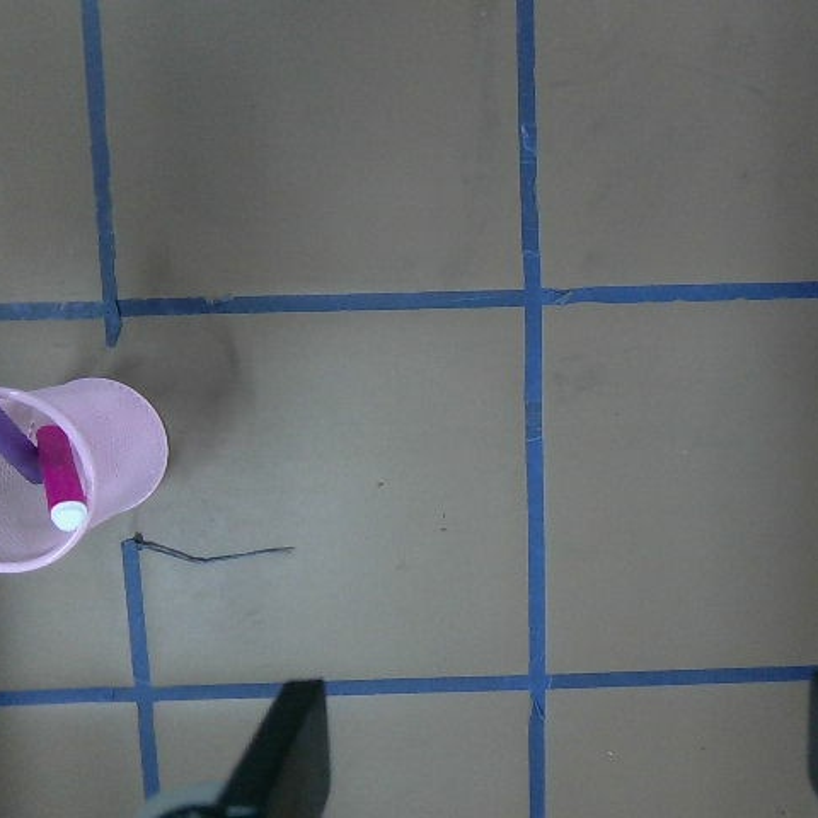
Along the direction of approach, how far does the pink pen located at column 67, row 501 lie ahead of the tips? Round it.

0.22 m

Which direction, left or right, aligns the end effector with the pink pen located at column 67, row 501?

left

